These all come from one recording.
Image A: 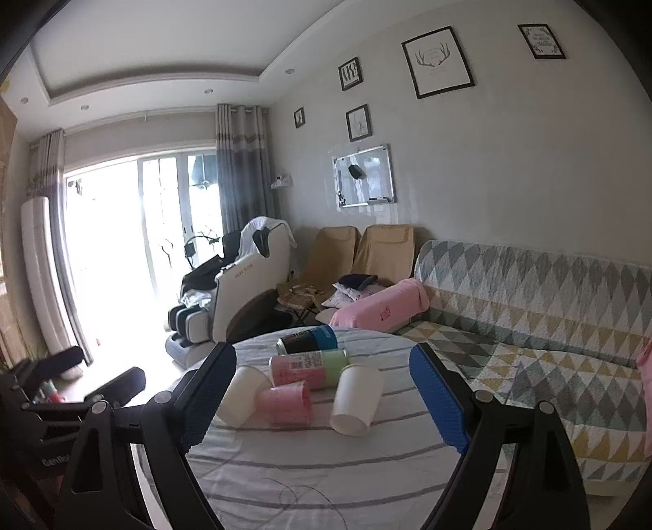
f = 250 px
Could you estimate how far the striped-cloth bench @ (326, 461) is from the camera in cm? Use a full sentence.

From where the picture was taken, the striped-cloth bench @ (326, 461) is about 24 cm away.

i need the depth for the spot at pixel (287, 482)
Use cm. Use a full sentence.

Looking through the camera, the spot at pixel (287, 482) is about 21 cm away.

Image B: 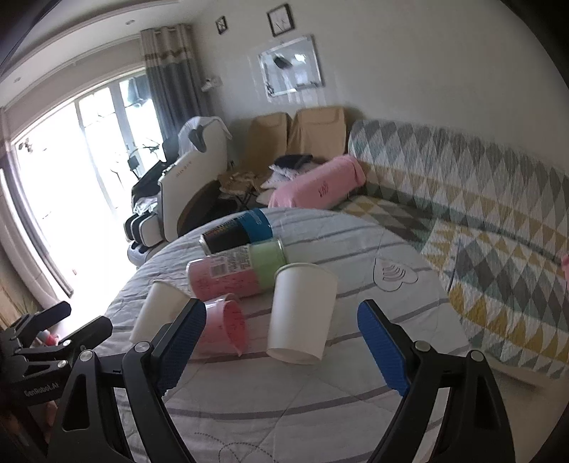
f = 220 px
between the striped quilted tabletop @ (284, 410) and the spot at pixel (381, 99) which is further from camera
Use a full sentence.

Checking the striped quilted tabletop @ (284, 410) against the spot at pixel (381, 99), the farther from the camera turns out to be the spot at pixel (381, 99).

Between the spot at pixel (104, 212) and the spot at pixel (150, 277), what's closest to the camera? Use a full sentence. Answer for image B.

For the spot at pixel (104, 212) versus the spot at pixel (150, 277), closer to the camera is the spot at pixel (150, 277).

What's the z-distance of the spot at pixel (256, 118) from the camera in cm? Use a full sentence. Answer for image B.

The range from the camera to the spot at pixel (256, 118) is 181 cm.

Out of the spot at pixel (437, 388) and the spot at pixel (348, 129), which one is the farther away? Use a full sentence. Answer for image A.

Of the spot at pixel (437, 388) and the spot at pixel (348, 129), the one farther from the camera is the spot at pixel (348, 129).

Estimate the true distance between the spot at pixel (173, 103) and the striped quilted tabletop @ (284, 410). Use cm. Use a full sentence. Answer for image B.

distance from the spot at pixel (173, 103) to the striped quilted tabletop @ (284, 410) is roughly 274 cm

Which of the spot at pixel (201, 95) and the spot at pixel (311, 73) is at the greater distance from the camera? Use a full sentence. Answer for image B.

Of the spot at pixel (201, 95) and the spot at pixel (311, 73), the one sitting further away is the spot at pixel (201, 95).

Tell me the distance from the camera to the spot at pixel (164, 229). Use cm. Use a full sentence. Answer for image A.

From where the picture was taken, the spot at pixel (164, 229) is about 234 cm away.

